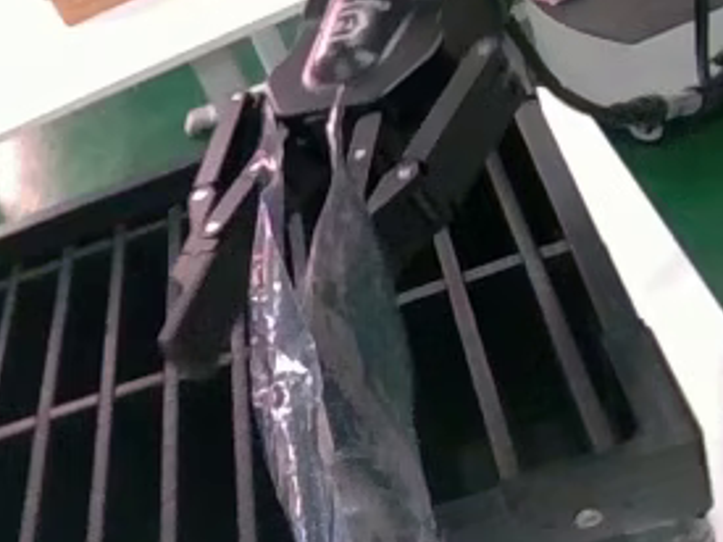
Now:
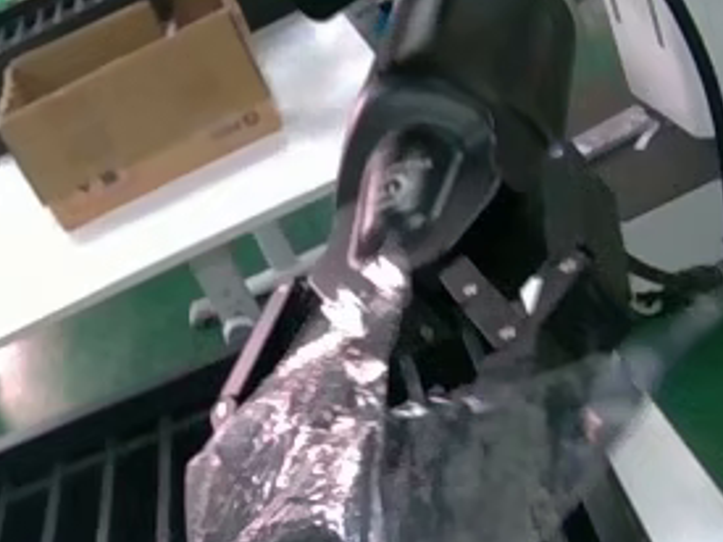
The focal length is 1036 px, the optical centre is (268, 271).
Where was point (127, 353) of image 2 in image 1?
[125, 152]
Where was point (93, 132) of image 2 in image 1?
out of view
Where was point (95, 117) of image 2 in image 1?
out of view
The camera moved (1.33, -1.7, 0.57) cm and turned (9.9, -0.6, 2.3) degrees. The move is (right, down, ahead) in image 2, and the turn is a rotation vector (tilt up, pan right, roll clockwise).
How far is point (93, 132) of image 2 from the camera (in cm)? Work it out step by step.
In image 1: out of view, so can't triangulate
Depth by eye ≈ 122.7 cm
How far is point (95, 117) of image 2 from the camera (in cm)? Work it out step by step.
In image 1: out of view, so can't triangulate
Depth by eye ≈ 121.8 cm
